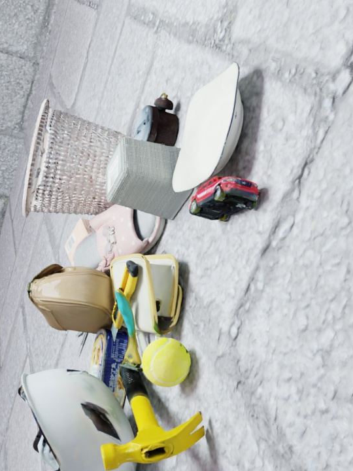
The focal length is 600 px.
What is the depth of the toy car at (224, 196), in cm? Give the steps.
Opposite edges: (191, 196), (257, 203)
Physical span parallel to the image plane ≈ 8.3 cm
Span in the image = √((257 − 191)² + (203 − 196)²) = 66 px
Distance = focal length × physical span ÷ span in the image = 600 × 8.3 ÷ 66 = 75.5 cm
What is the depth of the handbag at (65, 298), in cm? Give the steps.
Opposite edges: (28, 296), (113, 296)
Physical span parallel to the image plane ≈ 15.1 cm
Span in the image = 113 − 28 = 85 px
Distance = focal length × physical span ÷ span in the image = 600 × 15.1 ÷ 85 = 106.6 cm
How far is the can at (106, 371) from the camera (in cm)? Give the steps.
Opposite edges: (125, 328), (120, 404)
Physical span parallel to the image plane ≈ 13.2 cm
Span in the image = √((125 − 120)² + (404 − 328)²) = 76 px
Distance = focal length × physical span ÷ span in the image = 600 × 13.2 ÷ 76 = 104.2 cm
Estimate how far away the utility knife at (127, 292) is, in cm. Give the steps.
Opposite edges: (135, 262), (114, 330)
Physical span parallel to the image plane ≈ 11.0 cm
Span in the image = √((135 − 114)² + (330 − 262)²) = 71 px
Distance = focal length × physical span ÷ span in the image = 600 × 11.0 ÷ 71 = 93.0 cm
